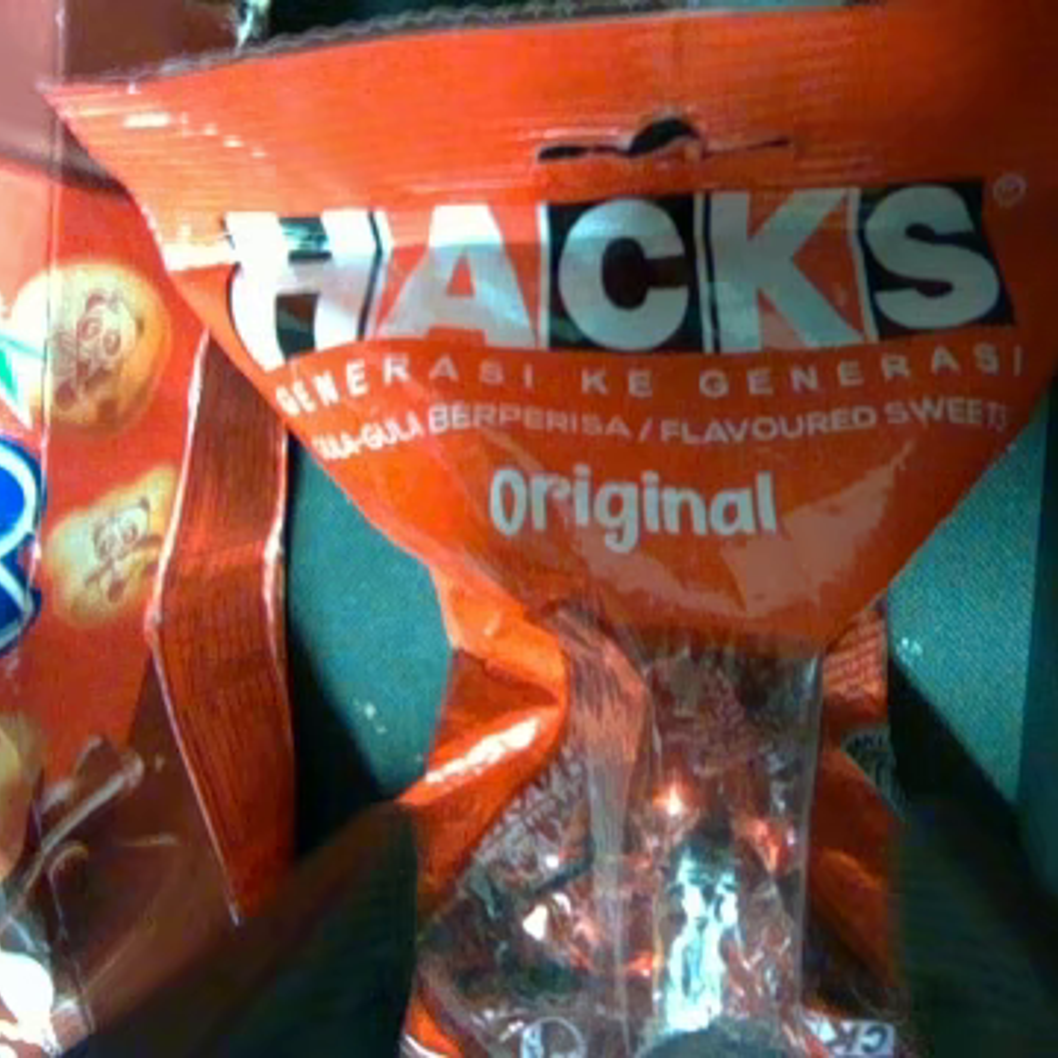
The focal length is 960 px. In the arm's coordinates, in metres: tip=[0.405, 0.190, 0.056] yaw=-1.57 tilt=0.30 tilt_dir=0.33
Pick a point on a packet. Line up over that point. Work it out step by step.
Packet: at (792, 204)
Spot straight below the gripper: (659, 789)
Error right in the image ≈ 0.014 m
Error up in the image ≈ 0.068 m
Image right, in the arm's axes = (cos(yaw), sin(yaw)) = (cos(-1.57), sin(-1.57)) = (0.001, -1.000)
Image up, in the arm's axes = (-sin(yaw), cos(yaw)) = (1.000, 0.001)
Move = error right × image right + error up × image up = 0.014 × (0.001, -1.000) + 0.068 × (1.000, 0.001) = (0.068, -0.014) m
New position = tip + move = (0.405, 0.190) + (0.068, -0.014) = (0.473, 0.176) m
Length of the move = √(0.068² + (-0.014)²) = 0.069 m
Already lined up (within 0.02 m)? 0.069 ≥ 0.02, so no
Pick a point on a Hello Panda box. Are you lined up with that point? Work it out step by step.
Hello Panda box: at (1, 747)
Spot straight below the gripper: (659, 789)
Error right in the image ≈ -0.078 m
Error up in the image ≈ 0.005 m
Image right, in the arm's axes = (cos(yaw), sin(yaw)) = (cos(-1.57), sin(-1.57)) = (0.001, -1.000)
Image up, in the arm's axes = (-sin(yaw), cos(yaw)) = (1.000, 0.001)
Move = error right × image right + error up × image up = -0.078 × (0.001, -1.000) + 0.005 × (1.000, 0.001) = (0.005, 0.078) m
New position = tip + move = (0.405, 0.190) + (0.005, 0.078) = (0.410, 0.268) m
Length of the move = √(0.005² + 0.078²) = 0.078 m
Lined up (within 0.02 m)? 0.078 ≥ 0.02, so no
